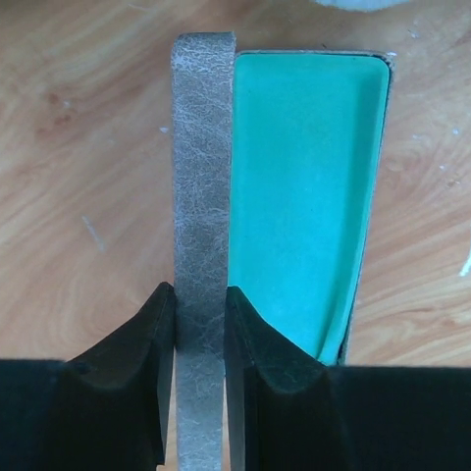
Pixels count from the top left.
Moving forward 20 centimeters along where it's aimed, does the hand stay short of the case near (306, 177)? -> no
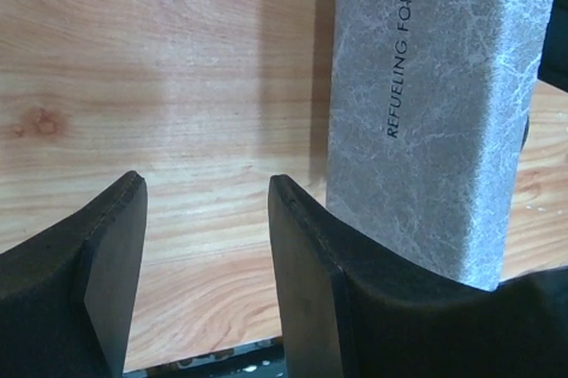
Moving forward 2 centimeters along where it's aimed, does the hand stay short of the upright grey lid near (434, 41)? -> yes
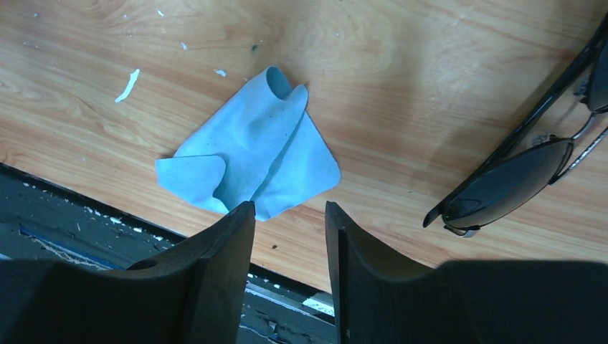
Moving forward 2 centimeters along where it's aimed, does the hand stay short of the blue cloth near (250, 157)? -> yes
